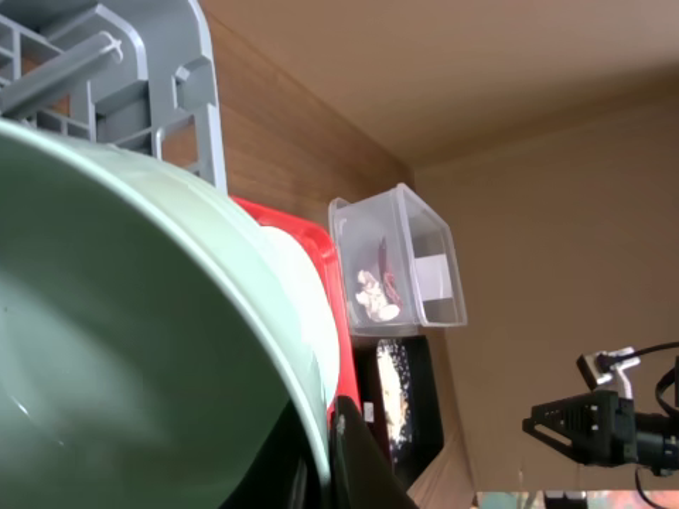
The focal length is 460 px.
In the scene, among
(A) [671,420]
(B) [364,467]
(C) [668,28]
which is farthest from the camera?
(C) [668,28]

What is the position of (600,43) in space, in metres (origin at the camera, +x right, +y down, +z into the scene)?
(0.384, -0.311, 0.682)

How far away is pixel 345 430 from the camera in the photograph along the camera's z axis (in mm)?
75

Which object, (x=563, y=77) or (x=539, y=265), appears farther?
(x=539, y=265)

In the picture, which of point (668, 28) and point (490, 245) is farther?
point (490, 245)

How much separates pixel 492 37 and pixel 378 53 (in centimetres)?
15.6

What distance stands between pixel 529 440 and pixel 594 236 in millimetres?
462

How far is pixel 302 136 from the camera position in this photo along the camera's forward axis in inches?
23.07

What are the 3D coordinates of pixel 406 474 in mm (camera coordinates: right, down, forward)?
(90, 295, 615)

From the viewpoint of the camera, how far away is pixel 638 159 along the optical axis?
92.8 cm

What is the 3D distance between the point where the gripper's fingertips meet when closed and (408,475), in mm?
582

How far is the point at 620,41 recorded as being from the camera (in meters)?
0.690

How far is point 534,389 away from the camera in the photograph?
1010mm

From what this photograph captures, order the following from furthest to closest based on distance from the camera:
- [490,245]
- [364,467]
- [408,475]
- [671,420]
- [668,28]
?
[490,245] > [668,28] > [408,475] > [671,420] > [364,467]

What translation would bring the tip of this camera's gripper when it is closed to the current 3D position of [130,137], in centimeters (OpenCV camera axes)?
(-11.5, -10.0, 16.1)

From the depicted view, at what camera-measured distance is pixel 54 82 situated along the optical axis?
207 mm

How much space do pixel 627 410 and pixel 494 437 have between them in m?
0.611

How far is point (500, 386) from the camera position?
104.2 cm

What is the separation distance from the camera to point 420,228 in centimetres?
78.9

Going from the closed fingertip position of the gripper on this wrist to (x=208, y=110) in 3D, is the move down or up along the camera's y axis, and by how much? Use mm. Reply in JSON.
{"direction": "up", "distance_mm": 109}

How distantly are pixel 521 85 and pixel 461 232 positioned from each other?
1.276ft

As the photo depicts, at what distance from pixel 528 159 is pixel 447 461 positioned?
0.661 meters

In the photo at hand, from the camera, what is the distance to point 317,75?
0.619 m

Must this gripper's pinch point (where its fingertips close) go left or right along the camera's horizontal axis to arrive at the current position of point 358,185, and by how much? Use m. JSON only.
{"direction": "right", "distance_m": 0.034}

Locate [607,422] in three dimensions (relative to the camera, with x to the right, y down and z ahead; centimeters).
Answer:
(27.9, 17.4, 48.1)

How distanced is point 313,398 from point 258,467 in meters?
0.013
